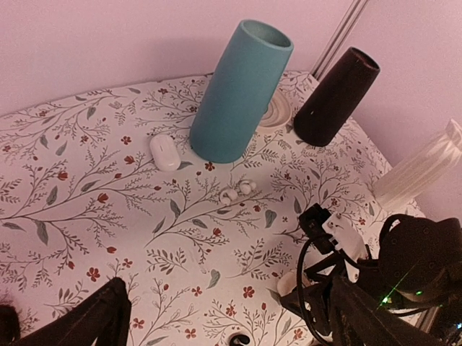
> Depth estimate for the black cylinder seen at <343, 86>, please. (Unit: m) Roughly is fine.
The black cylinder seen at <343, 86> is at a depth of 0.39 meters.
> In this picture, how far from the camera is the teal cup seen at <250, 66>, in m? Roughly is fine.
From the lens, the teal cup seen at <250, 66> is about 0.26 meters away.
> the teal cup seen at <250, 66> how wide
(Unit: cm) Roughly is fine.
The estimated width of the teal cup seen at <250, 66> is 8 centimeters.
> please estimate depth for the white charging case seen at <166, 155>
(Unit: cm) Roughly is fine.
The white charging case seen at <166, 155> lies at roughly 35 centimeters from the camera.
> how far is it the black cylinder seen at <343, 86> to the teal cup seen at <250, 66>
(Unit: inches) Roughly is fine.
Measured in 3D, the distance from the black cylinder seen at <343, 86> to the teal cup seen at <250, 66> is 9 inches.
